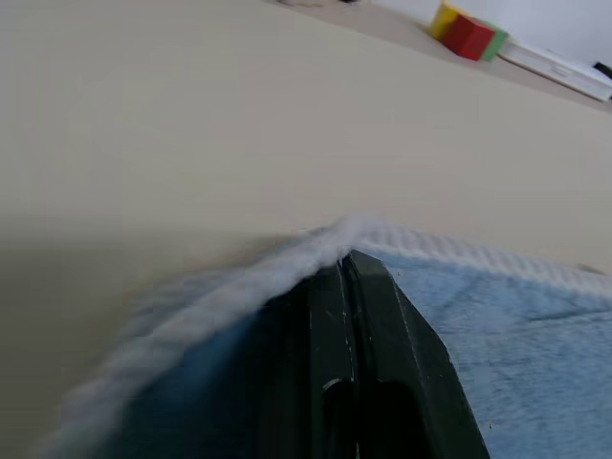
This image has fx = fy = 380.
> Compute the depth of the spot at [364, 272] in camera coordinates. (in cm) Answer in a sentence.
I'd say 7 cm.
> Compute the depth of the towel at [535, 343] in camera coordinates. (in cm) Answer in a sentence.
I'd say 10 cm.
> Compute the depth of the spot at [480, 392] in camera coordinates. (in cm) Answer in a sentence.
I'd say 9 cm.
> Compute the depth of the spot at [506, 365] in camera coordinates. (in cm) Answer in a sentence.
I'd say 10 cm.
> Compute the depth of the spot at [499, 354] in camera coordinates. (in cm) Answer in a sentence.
I'd say 10 cm.
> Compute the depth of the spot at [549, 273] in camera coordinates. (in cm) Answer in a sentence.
I'd say 12 cm.
